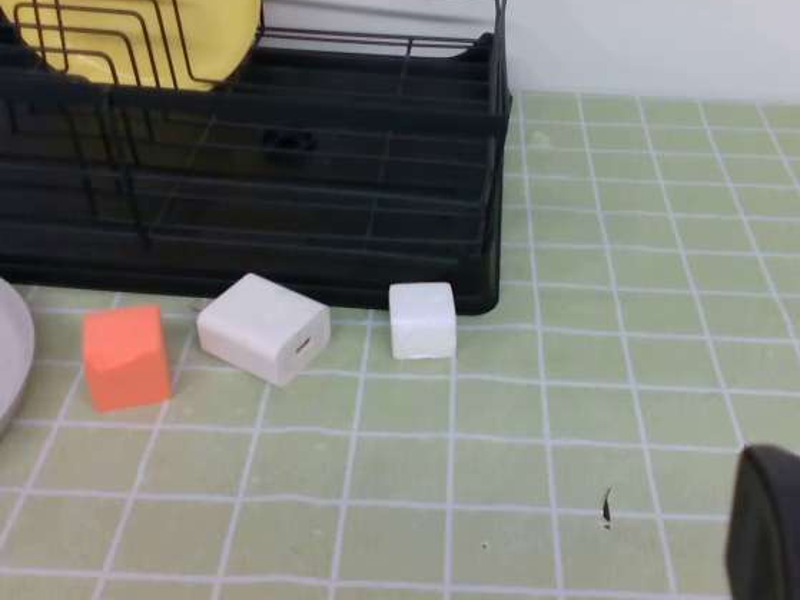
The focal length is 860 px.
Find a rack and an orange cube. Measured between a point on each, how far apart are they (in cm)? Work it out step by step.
Rack: at (335, 171), depth ≈ 60.4 cm
Orange cube: at (125, 355), depth ≈ 42.7 cm
Offset across the image ≈ 13.6 cm
Depth offset = 60.4 - 42.7 = 17.7 cm
Total distance = √(offset across the image² + depth offset²) = √(13.6² + 17.7²) = 22.3 cm
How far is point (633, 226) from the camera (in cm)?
60.1
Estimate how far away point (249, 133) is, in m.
0.628
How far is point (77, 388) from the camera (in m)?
0.454
